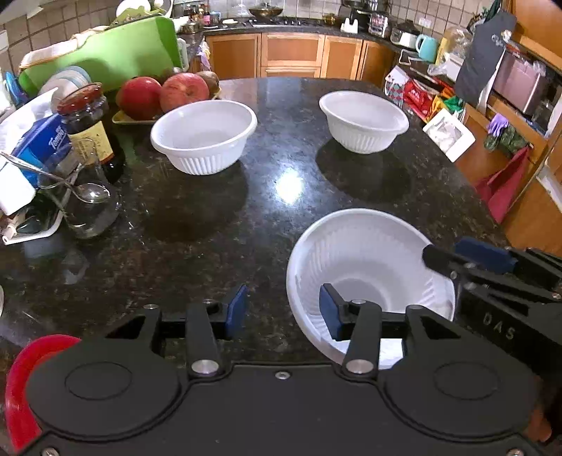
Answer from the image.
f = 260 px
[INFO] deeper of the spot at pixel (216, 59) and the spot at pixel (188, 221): The spot at pixel (216, 59).
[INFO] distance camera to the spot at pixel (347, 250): 20 cm.
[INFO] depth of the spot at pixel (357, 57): 208 cm.
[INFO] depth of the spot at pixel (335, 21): 207 cm.
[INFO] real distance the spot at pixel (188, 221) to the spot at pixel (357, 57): 260 cm.
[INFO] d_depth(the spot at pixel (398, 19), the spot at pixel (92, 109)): 154 cm.
